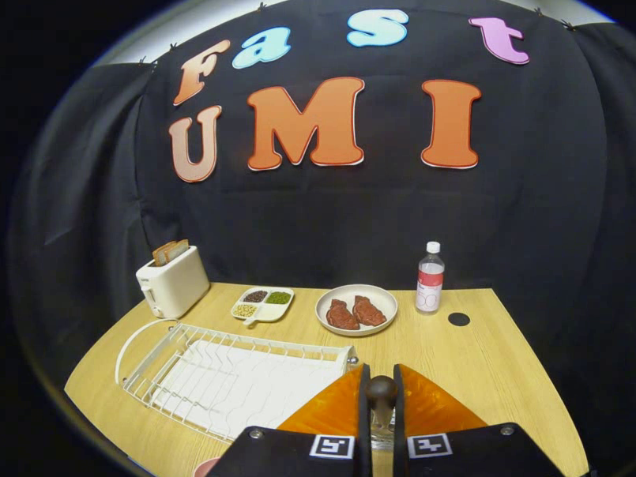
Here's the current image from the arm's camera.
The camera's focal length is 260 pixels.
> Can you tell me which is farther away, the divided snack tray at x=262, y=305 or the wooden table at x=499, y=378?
the divided snack tray
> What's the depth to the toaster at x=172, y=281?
59.3 cm
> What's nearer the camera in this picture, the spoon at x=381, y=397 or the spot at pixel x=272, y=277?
the spoon at x=381, y=397
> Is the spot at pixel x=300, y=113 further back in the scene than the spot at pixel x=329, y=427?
yes
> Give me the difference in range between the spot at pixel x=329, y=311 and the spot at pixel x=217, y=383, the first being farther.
19.5 cm
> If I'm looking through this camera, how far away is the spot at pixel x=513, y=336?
38.1 cm
